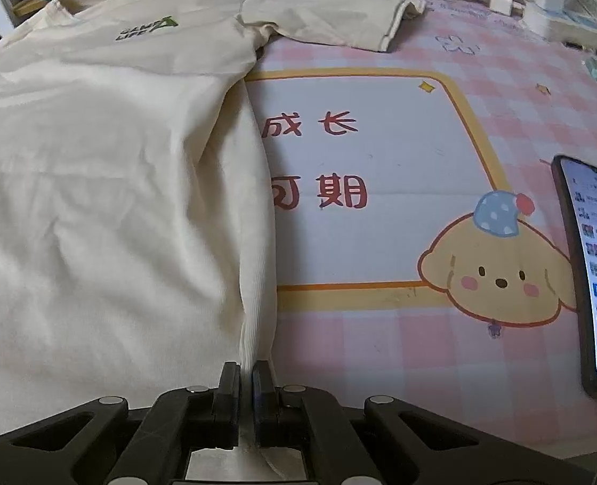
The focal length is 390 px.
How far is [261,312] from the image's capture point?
16.8 cm

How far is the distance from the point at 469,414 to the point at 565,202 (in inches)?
5.75

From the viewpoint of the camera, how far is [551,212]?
0.21m

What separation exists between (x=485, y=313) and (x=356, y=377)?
0.07m

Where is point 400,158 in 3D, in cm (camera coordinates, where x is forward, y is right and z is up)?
(23.9, 6.4, 5.2)

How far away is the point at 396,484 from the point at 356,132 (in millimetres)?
224

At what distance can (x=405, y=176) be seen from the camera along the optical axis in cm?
23.0

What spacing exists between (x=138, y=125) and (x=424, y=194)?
20.5 cm

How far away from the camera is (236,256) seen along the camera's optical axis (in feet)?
0.64

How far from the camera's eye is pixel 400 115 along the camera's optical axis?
0.868 ft

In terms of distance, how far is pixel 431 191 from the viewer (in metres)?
0.22

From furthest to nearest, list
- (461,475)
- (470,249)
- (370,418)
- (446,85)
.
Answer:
(446,85), (470,249), (370,418), (461,475)

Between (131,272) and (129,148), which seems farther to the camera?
(129,148)

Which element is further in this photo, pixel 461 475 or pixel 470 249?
pixel 470 249

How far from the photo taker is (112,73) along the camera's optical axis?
1.051 feet

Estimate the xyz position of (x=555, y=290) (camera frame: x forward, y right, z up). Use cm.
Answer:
(18.1, 13.9, -2.2)

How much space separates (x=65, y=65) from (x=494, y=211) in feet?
1.39

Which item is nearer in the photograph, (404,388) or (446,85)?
(404,388)

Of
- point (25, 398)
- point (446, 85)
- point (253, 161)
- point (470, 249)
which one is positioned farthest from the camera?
point (446, 85)

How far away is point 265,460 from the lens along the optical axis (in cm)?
11.8

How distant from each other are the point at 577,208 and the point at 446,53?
0.20 meters

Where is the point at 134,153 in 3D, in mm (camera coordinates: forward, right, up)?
(251, -110, 63)

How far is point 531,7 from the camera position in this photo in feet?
1.19
